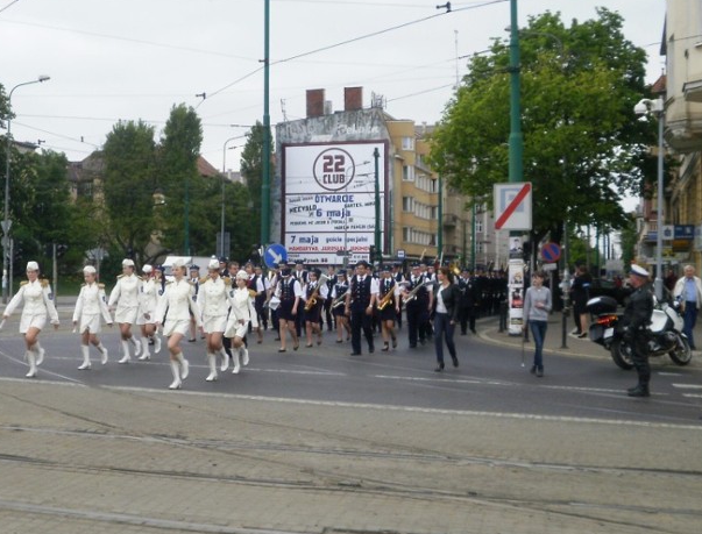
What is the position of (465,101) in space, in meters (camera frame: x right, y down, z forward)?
(4.53, -6.57, 44.17)

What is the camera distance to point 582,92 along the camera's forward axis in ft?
135

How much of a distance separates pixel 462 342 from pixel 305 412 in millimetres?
13294

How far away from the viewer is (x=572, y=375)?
18015mm

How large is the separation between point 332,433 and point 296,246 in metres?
40.6

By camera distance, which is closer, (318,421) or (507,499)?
(507,499)

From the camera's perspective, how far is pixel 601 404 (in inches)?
558

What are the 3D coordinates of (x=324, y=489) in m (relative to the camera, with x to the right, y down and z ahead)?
(-0.21, 1.73, 8.63)

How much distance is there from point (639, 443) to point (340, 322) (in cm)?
1526

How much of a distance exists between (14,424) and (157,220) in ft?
220

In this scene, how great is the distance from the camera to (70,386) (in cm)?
1577

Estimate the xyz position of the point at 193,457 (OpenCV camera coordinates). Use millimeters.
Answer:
(-1417, 1722, 10038)

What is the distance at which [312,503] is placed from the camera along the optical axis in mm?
8119

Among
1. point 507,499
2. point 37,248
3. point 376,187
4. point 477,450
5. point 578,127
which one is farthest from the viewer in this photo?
point 37,248

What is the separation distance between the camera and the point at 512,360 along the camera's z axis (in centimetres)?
2102

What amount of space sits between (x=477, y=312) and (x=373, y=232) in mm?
19717

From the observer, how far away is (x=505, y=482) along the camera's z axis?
896cm

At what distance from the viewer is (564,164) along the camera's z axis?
136 ft

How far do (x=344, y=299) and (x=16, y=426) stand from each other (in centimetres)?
1373

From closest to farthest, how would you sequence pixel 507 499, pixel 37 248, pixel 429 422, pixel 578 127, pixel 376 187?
pixel 507 499 → pixel 429 422 → pixel 578 127 → pixel 376 187 → pixel 37 248

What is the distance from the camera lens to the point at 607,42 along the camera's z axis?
1792 inches

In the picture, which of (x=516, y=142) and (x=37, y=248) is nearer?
(x=516, y=142)

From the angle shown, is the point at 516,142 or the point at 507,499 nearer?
the point at 507,499
